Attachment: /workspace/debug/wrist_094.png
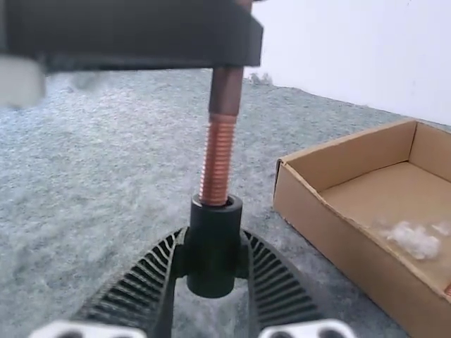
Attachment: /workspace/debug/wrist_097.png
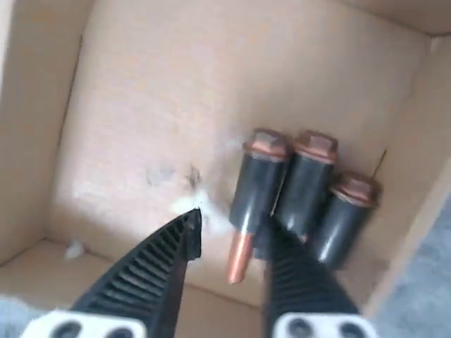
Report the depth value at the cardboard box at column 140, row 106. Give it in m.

0.151 m.

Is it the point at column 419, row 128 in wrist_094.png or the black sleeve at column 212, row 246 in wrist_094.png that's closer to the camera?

The black sleeve at column 212, row 246 in wrist_094.png.

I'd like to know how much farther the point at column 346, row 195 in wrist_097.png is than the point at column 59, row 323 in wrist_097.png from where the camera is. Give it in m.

0.060 m.

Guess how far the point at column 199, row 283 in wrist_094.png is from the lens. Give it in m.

0.120 m.

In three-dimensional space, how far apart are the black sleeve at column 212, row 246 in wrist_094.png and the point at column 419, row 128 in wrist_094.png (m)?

0.265 m.

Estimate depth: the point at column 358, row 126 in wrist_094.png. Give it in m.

0.418 m.

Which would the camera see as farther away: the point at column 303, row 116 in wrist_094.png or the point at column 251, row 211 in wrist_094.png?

The point at column 303, row 116 in wrist_094.png.

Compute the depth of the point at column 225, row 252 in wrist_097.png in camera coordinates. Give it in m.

0.163 m.

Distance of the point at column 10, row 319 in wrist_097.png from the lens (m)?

0.173 m.

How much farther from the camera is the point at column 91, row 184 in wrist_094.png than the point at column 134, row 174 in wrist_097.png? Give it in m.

0.109 m.

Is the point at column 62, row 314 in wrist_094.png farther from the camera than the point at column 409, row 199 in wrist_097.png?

Yes.

